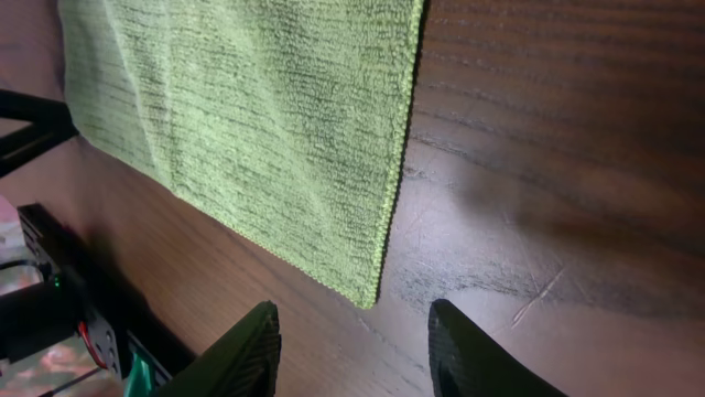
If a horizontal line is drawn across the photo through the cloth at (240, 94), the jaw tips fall below it.
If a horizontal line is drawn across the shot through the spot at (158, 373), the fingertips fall above it.
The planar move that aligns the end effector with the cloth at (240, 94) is 2.1 inches left and 1.8 inches up.
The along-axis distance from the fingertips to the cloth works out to 4.2 inches.
